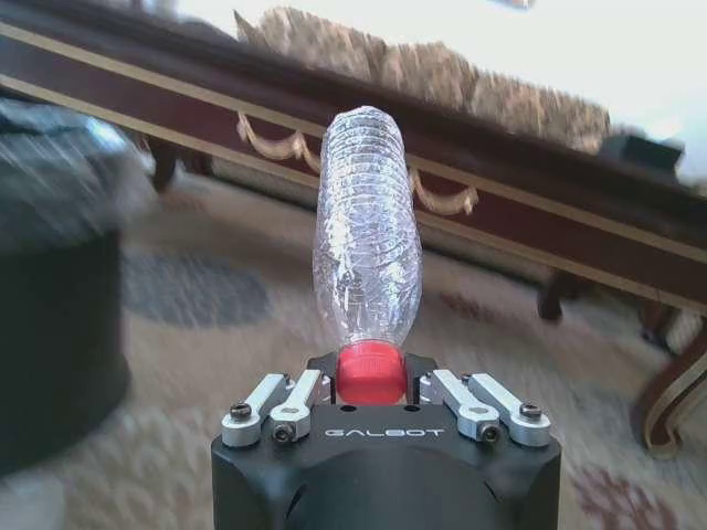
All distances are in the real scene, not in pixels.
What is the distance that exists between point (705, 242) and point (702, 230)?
0.98 inches

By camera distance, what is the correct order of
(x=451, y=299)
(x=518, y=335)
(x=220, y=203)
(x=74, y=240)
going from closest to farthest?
(x=74, y=240) → (x=518, y=335) → (x=451, y=299) → (x=220, y=203)

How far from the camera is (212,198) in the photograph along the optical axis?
5.746 ft

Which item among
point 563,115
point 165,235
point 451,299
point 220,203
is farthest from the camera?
point 563,115

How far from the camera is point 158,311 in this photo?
0.819m

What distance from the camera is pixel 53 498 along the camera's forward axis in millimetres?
415

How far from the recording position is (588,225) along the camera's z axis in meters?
0.766

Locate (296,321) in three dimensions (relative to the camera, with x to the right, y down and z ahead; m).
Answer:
(-0.113, 0.119, 0.956)

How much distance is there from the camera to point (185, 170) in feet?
6.588

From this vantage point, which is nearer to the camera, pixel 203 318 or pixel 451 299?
pixel 203 318

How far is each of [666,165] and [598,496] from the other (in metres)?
0.662

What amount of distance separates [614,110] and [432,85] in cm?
114.0

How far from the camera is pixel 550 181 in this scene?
2.454ft

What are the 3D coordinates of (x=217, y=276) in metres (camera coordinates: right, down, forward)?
(-0.319, 0.022, 1.055)

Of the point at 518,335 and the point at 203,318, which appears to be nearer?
the point at 203,318

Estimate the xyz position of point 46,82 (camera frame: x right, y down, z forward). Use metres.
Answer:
(-0.576, -0.356, 0.821)

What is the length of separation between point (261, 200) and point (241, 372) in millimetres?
1392

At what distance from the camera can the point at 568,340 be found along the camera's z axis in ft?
4.626

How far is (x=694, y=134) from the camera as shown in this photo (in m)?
2.520

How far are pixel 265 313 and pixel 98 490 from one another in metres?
0.526

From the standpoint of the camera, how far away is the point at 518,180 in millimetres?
757

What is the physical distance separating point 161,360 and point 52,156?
1.505 feet

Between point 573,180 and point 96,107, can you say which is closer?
point 573,180
